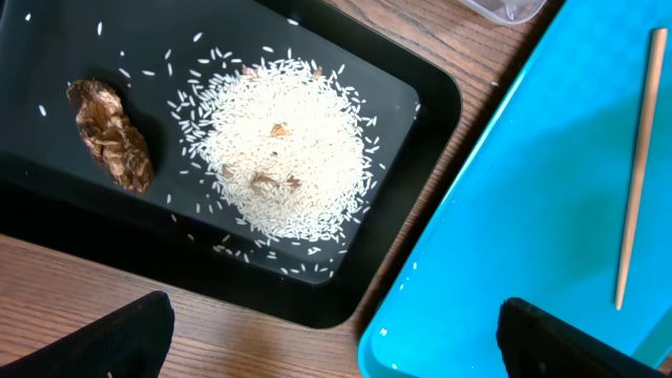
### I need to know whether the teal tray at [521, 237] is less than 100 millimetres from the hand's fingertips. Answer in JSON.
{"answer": false}

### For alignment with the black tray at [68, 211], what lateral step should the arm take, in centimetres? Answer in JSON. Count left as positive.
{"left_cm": 17.3}

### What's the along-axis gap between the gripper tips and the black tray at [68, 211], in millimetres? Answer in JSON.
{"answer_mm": 119}

